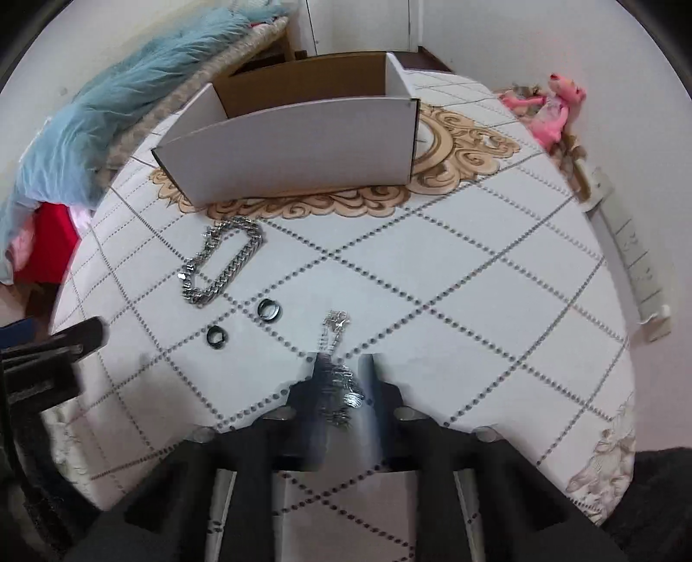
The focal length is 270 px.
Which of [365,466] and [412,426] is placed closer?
[412,426]

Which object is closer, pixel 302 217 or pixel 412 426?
pixel 412 426

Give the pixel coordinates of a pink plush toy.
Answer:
(554, 113)

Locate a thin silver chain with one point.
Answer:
(335,329)

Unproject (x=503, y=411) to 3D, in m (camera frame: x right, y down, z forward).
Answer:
(0.081, 0.061, 0.109)

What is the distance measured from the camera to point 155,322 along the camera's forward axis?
150 millimetres

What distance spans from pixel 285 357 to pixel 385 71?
249 mm

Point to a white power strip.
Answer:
[632,255]

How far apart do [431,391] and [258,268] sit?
121mm

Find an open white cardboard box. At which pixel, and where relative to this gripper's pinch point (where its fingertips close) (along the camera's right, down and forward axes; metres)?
[294,151], offset (-0.033, -0.125, 0.020)

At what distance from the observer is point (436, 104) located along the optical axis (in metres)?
0.23

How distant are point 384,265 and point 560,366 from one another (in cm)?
12.4

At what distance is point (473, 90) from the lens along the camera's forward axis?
0.26 m

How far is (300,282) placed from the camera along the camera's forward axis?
15.1cm

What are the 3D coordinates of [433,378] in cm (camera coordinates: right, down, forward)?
(4.4, 4.2, 12.2)

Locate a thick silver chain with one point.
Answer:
[225,264]

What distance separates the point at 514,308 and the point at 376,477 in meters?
0.12

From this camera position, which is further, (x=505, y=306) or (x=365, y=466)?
(x=505, y=306)

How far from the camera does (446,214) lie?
0.536 feet

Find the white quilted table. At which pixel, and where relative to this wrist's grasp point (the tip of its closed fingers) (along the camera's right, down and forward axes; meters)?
(454, 281), offset (0.061, -0.043, 0.013)

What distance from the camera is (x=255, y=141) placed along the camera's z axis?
13.8 centimetres

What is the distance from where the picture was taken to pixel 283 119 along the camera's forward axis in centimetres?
12.6

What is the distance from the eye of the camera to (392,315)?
0.452 ft
